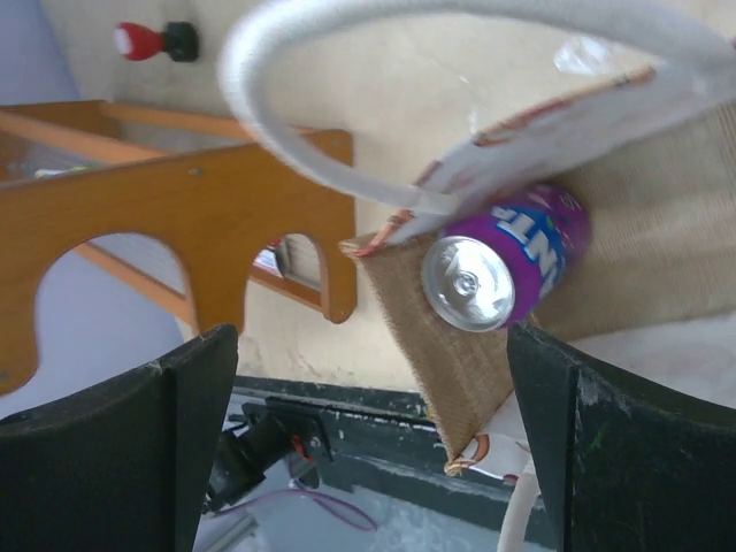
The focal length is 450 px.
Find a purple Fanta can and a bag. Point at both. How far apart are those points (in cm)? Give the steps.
Purple Fanta can: at (501, 258), depth ~ 21.9 cm
Bag: at (639, 144), depth ~ 25.7 cm
Offset across the image ~ 11.3 cm
Depth offset = 25.7 - 21.9 = 3.8 cm
Straight-line distance = sqrt(offset across the image**2 + depth offset**2) = sqrt(11.3**2 + 3.8**2) = 11.9 cm
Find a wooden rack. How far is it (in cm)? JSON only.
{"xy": [215, 204], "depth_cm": 31.3}
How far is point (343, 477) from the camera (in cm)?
61.1
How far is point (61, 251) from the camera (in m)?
0.25
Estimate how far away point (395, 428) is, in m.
0.51
